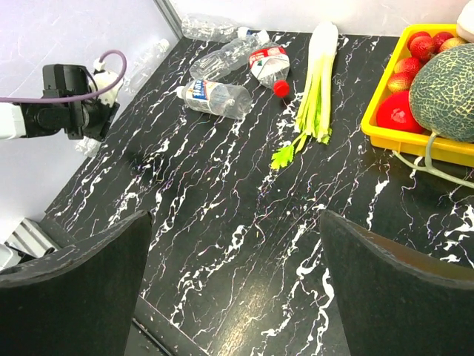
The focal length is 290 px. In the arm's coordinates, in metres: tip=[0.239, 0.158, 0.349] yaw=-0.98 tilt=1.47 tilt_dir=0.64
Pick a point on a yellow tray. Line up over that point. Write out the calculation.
Yellow tray: at (446, 150)
Where the gripper would land: (326, 317)
Error right in the picture: about 0.206 m
Error up in the picture: about 0.192 m
Picture right, in the arm's axes = (cos(yaw), sin(yaw)) = (cos(-0.98), sin(-0.98)) = (0.557, -0.830)
Picture up, in the arm's axes = (-sin(yaw), cos(yaw)) = (0.830, 0.557)
Move = error right * picture right + error up * picture up = 0.206 * (0.557, -0.830) + 0.192 * (0.830, 0.557) = (0.274, -0.064) m
Target = tip + move = (0.239, 0.158) + (0.274, -0.064) = (0.513, 0.094) m
Length of the move = sqrt(0.274^2 + (-0.064)^2) = 0.281 m
Lined up before the move (within 0.02 m)? 0.281 >= 0.02, so no
